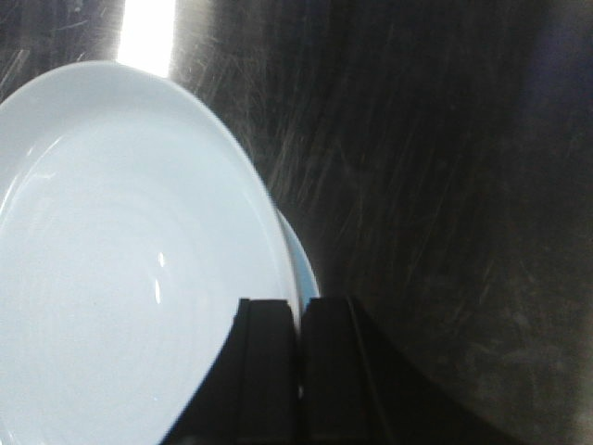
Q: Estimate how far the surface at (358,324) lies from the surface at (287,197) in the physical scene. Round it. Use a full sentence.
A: The surface at (287,197) and the surface at (358,324) are 13 cm apart.
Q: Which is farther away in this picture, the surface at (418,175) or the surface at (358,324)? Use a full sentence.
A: Looking at the surface at (418,175) and the surface at (358,324), the one further back is the surface at (418,175).
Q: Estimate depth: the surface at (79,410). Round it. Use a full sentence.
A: The distance from the camera to the surface at (79,410) comes out to 16 cm.
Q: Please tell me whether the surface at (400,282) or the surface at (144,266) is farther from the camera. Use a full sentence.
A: Of the surface at (400,282) and the surface at (144,266), the one sitting further away is the surface at (400,282).
